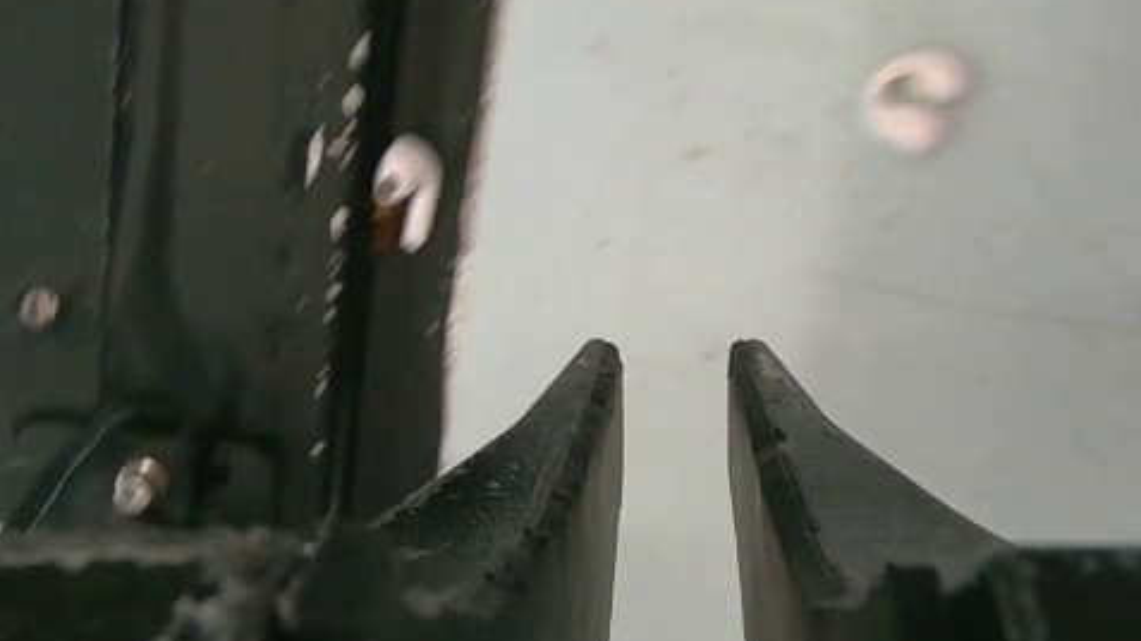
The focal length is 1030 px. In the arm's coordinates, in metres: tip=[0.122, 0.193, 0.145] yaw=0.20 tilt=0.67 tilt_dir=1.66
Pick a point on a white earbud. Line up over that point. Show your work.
White earbud: pixel (410, 166)
Spot straight below the gripper: (634, 192)
Offset right in the picture ≈ -0.062 m
Offset up in the picture ≈ 0.007 m
Picture right, in the arm's axes = (cos(yaw), sin(yaw)) = (cos(0.20), sin(0.20)) = (0.980, 0.199)
Picture up, in the arm's axes = (-sin(yaw), cos(yaw)) = (-0.199, 0.980)
Move = offset right * picture right + offset up * picture up = -0.062 * (0.980, 0.199) + 0.007 * (-0.199, 0.980) = (-0.062, -0.005) m
Target = tip + move = (0.122, 0.193) + (-0.062, -0.005) = (0.060, 0.188) m
Distance to move = sqrt((-0.062)^2 + (-0.005)^2) = 0.062 m
Lined up before moving (within 0.02 m)? 0.062 >= 0.02, so no
